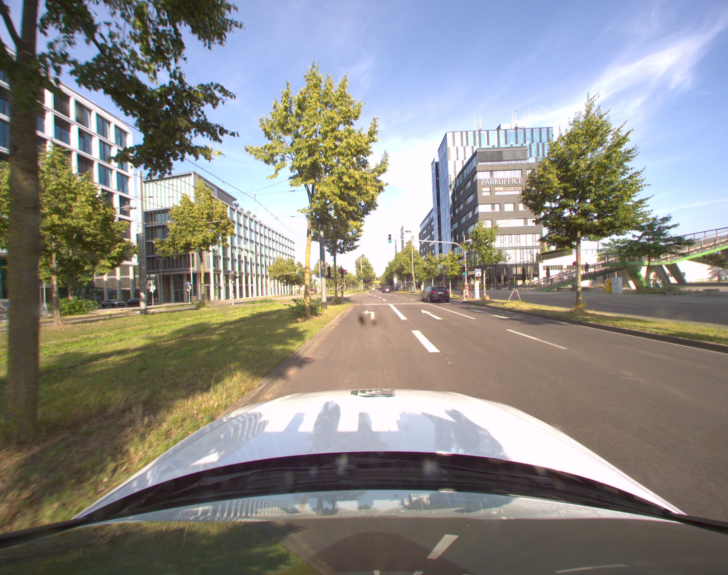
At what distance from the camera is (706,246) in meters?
33.2

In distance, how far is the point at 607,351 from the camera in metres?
6.00

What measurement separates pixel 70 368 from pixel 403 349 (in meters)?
6.79

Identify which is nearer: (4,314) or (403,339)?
(403,339)

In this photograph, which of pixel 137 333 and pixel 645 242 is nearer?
pixel 137 333

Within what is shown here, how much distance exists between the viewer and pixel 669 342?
6.84 meters

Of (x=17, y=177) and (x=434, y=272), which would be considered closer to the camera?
(x=17, y=177)

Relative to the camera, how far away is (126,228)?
13584 mm

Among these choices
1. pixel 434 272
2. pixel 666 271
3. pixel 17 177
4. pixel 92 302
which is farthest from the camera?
pixel 666 271

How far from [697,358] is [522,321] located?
5538mm

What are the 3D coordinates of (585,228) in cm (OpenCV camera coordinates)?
(932, -243, 1171)

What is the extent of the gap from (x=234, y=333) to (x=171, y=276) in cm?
7211

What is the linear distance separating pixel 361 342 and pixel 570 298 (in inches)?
930

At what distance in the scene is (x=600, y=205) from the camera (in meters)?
11.3

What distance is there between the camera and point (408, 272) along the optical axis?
56.4 m

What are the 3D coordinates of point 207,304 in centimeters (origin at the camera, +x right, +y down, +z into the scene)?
(-1316, 147, 2215)

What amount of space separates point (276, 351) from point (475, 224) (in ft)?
64.6

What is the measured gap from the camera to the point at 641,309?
46.6 feet

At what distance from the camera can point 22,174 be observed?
2253mm

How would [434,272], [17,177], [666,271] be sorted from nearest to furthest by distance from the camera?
[17,177] < [434,272] < [666,271]

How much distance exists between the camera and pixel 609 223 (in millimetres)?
11052

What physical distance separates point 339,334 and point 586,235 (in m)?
12.1

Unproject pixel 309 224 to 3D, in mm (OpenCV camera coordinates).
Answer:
(-2764, -2813, 12720)
